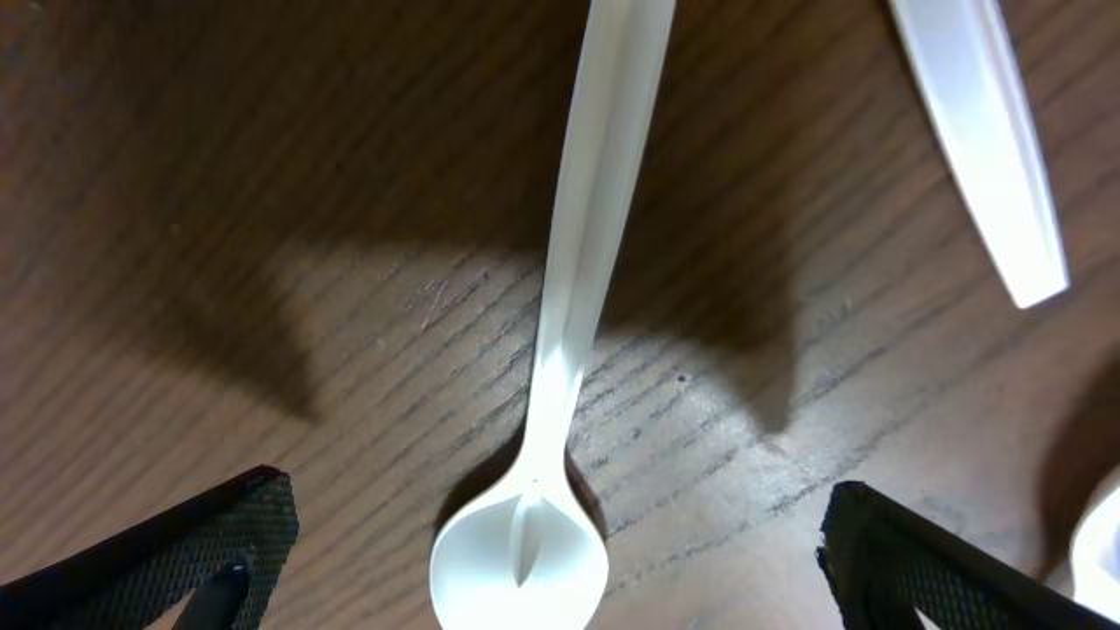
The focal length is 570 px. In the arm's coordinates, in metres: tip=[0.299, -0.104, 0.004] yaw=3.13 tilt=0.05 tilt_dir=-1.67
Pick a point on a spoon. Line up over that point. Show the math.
Spoon: pixel (518, 553)
Spot straight below the gripper: (553, 462)
Error right in the image ≈ -0.008 m
Error up in the image ≈ -0.024 m
Image right, in the arm's axes = (cos(yaw), sin(yaw)) = (cos(3.13), sin(3.13)) = (-1.000, 0.012)
Image up, in the arm's axes = (-sin(yaw), cos(yaw)) = (-0.012, -1.000)
Move = error right * image right + error up * image up = -0.008 * (-1.000, 0.012) + (-0.024) * (-0.012, -1.000) = (0.008, 0.024) m
New position = tip + move = (0.299, -0.104) + (0.008, 0.024) = (0.307, -0.080) m
Length of the move = sqrt(0.008^2 + 0.024^2) = 0.025 m
Lined up before moving (within 0.02 m)? 0.025 >= 0.02, so no
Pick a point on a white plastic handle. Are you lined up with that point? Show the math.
White plastic handle: pixel (954, 32)
Spot straight below the gripper: (553, 462)
Error right in the image ≈ 0.055 m
Error up in the image ≈ 0.075 m
Image right, in the arm's axes = (cos(yaw), sin(yaw)) = (cos(3.13), sin(3.13)) = (-1.000, 0.012)
Image up, in the arm's axes = (-sin(yaw), cos(yaw)) = (-0.012, -1.000)
Move = error right * image right + error up * image up = 0.055 * (-1.000, 0.012) + 0.075 * (-0.012, -1.000) = (-0.056, -0.074) m
New position = tip + move = (0.299, -0.104) + (-0.056, -0.074) = (0.243, -0.178) m
Length of the move = sqrt((-0.056)^2 + (-0.074)^2) = 0.093 m
Lined up (within 0.02 m)? 0.093 >= 0.02, so no
